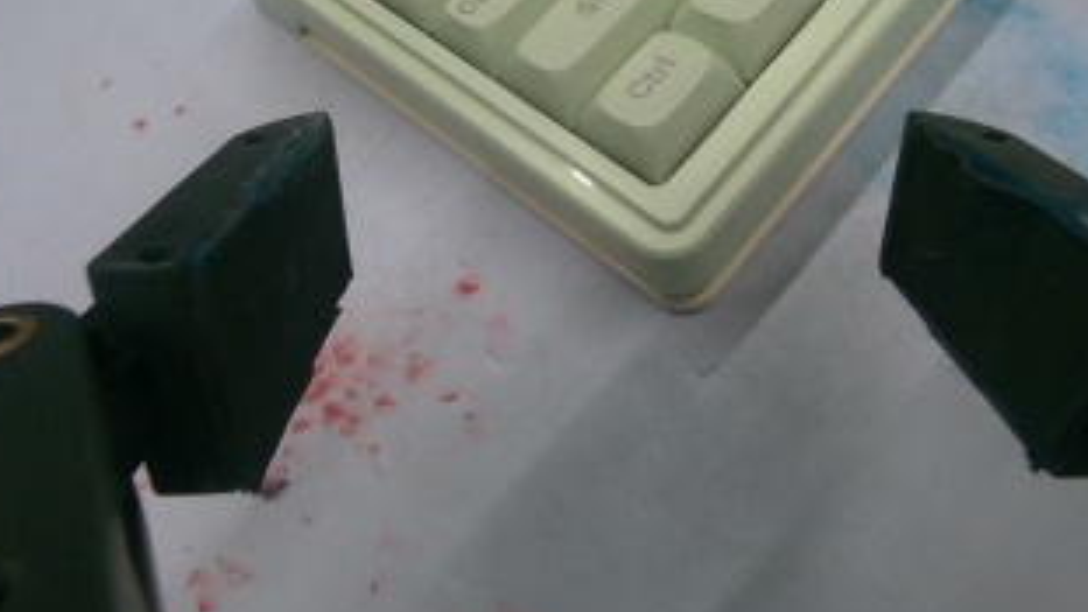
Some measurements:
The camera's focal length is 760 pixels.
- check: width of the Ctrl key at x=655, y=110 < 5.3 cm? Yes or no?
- yes
